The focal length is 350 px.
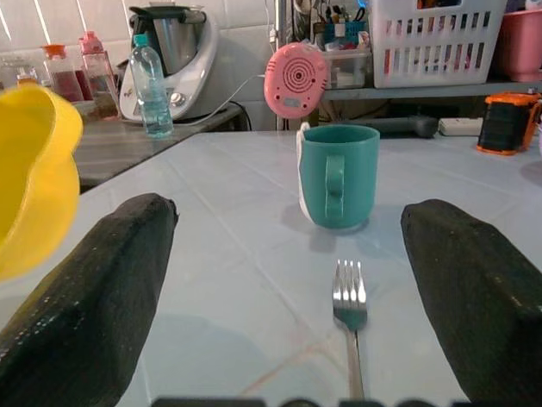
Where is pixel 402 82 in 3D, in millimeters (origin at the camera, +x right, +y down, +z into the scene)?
(272, -250, 713)

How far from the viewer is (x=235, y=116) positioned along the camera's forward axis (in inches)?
44.93

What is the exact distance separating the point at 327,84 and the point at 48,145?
69.7 cm

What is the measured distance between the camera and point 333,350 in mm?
217

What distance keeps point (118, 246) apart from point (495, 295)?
0.07 metres

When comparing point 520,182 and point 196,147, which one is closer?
point 520,182

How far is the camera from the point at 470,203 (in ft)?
1.30

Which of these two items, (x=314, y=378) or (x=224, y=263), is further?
(x=224, y=263)

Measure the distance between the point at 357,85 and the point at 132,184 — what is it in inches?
20.52

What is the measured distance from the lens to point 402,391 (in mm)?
187

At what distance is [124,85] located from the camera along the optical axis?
1043 mm

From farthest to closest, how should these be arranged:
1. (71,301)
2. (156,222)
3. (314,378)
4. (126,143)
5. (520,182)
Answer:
(126,143)
(520,182)
(314,378)
(156,222)
(71,301)

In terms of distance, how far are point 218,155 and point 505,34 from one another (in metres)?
0.60

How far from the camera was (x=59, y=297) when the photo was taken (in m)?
0.06

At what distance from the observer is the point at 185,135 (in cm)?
84.1

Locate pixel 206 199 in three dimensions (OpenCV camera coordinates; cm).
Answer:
(-8.6, -0.6, 46.1)

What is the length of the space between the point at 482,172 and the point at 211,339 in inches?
17.23

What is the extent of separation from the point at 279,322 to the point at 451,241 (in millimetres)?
186

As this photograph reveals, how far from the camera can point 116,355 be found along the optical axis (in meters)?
0.07

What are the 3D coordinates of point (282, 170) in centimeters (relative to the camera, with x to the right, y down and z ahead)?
(1.7, -5.3, 54.9)

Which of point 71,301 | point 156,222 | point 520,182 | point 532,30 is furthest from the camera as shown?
point 532,30

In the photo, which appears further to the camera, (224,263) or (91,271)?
(224,263)

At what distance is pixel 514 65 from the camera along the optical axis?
26.37 inches
